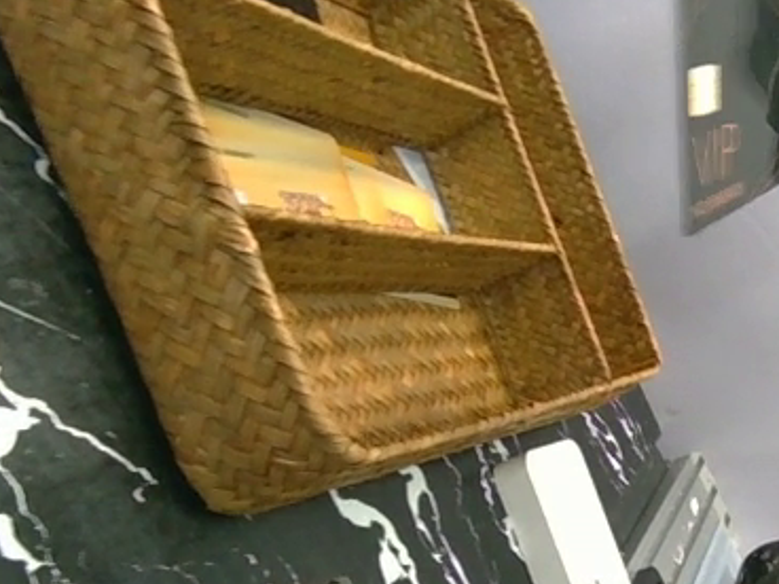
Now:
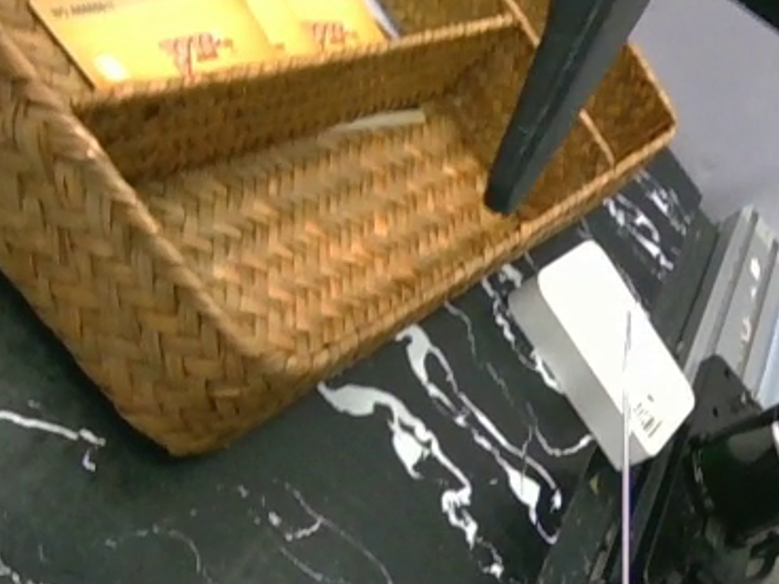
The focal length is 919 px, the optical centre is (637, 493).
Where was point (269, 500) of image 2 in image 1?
[271, 573]
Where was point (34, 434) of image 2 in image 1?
[105, 459]
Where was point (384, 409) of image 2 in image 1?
[378, 527]
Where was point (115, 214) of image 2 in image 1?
[249, 298]
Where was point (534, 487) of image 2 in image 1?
out of view
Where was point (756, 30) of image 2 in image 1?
[733, 311]
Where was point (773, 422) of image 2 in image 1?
out of view
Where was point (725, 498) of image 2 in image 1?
out of view
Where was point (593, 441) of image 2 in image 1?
out of view
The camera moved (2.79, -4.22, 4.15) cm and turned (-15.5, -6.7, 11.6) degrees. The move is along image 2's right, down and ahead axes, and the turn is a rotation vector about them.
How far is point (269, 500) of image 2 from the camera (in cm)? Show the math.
Match in image 1: (271, 573)
Lens distortion: small
With the camera's turn undone = (271, 573) rotated by (15.5, 6.7, -11.6) degrees = (387, 385)
Shift in x = 387 - 269 = 118 px
Pixels from centre = 387 - 637 = -250 px
Depth = (focal length · move right - pixels from centre · move ahead) / shift = (919 · 2.79 - (-250) · 4.15) / 118 = (2564.01 - (-1037.5)) / 118 = 3601.51 / 118 = 30.5 cm
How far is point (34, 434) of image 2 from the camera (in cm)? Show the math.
Match in image 1: (105, 459)
Lens distortion: too large to triangulate
Depth ≈ 25.2 cm
